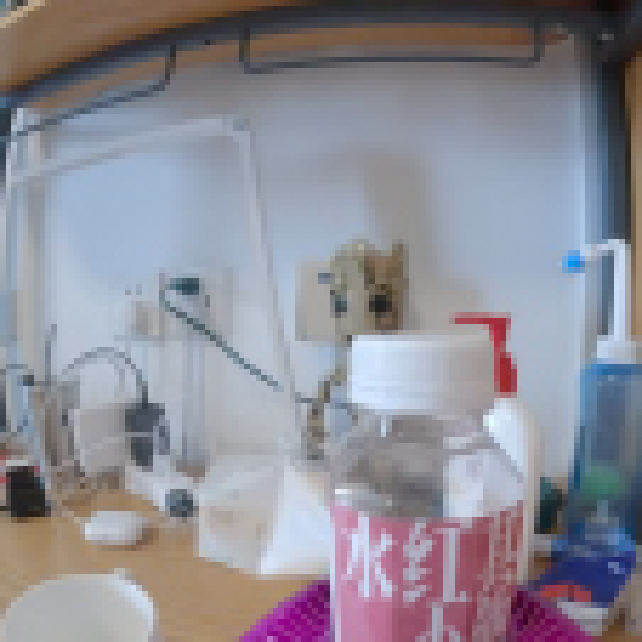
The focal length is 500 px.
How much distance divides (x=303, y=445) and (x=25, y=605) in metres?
0.327

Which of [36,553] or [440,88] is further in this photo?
[440,88]

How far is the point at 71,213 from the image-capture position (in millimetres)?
630

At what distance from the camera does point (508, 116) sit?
1.647 feet

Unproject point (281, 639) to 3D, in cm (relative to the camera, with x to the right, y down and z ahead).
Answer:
(-1.3, 7.6, 10.3)

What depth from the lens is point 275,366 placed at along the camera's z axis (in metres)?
0.523

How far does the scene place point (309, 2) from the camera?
16.71 inches

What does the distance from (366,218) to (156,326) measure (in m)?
0.285

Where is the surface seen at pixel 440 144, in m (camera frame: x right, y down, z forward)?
(0.125, -0.200, 0.522)

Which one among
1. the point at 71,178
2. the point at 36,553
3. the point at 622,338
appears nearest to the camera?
the point at 622,338

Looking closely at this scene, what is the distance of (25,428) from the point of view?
0.635 m

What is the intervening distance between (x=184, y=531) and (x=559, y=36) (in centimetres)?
64.6

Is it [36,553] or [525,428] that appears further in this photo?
[36,553]

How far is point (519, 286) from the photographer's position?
509mm

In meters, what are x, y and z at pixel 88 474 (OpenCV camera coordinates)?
(-0.272, 0.161, 0.501)

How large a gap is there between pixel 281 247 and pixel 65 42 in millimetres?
372

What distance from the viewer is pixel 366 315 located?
0.389m

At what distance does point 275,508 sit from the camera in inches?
14.19

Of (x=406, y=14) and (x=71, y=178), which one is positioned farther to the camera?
(x=71, y=178)

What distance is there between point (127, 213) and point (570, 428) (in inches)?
23.82

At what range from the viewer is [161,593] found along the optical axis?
1.046ft

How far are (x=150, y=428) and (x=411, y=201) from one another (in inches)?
14.53

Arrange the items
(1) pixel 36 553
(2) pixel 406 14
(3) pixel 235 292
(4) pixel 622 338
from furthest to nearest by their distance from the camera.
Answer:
(3) pixel 235 292, (2) pixel 406 14, (1) pixel 36 553, (4) pixel 622 338
